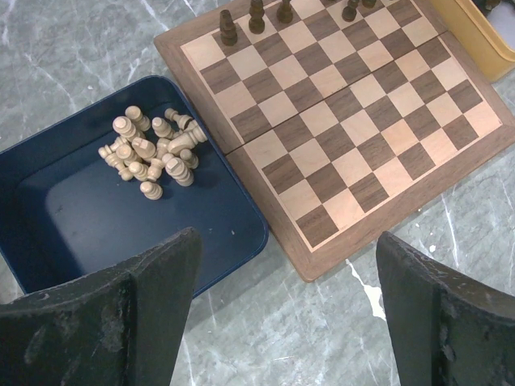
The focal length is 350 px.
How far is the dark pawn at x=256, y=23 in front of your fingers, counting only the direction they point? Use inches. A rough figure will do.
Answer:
That'd be 11 in.
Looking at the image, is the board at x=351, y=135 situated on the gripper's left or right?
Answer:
Right, no doubt.
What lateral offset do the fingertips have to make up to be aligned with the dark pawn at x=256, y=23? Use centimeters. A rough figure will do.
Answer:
4 cm to the left.
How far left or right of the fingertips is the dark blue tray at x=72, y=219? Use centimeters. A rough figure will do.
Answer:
21 cm to the left or so.
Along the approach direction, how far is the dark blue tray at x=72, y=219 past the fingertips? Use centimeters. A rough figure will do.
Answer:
That'd be 11 cm.
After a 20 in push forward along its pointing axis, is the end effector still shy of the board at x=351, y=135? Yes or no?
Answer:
no
